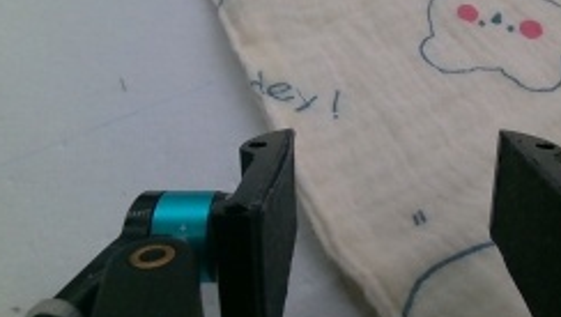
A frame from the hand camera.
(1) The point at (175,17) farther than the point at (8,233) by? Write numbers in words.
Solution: Forty millimetres
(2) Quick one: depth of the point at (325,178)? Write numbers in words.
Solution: One hundred thirty-four millimetres
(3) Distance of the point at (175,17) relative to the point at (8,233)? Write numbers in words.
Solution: Eighty-three millimetres
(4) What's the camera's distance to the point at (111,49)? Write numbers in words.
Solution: One hundred sixty-four millimetres
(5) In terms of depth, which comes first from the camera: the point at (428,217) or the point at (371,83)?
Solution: The point at (428,217)
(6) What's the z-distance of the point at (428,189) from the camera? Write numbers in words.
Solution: One hundred thirty millimetres
